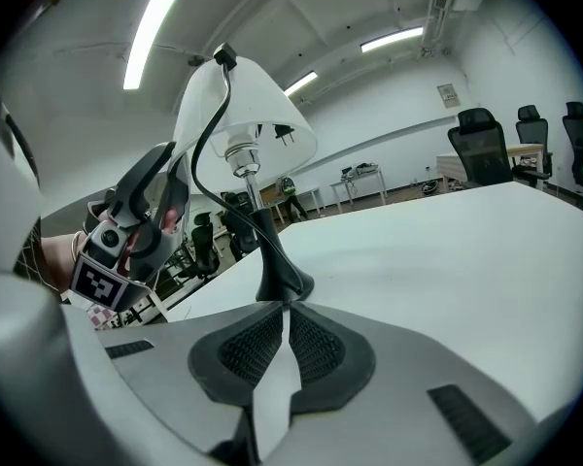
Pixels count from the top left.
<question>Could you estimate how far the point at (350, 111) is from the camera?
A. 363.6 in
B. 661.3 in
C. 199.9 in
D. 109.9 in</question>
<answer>D.</answer>
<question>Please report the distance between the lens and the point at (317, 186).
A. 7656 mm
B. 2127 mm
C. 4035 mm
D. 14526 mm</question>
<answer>C.</answer>
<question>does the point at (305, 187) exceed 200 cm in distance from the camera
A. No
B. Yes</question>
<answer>B.</answer>
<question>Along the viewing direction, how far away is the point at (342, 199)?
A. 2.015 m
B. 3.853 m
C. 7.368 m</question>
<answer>B.</answer>
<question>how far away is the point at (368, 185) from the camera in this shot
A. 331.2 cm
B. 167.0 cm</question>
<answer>A.</answer>
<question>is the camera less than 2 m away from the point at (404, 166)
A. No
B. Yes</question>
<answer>A.</answer>
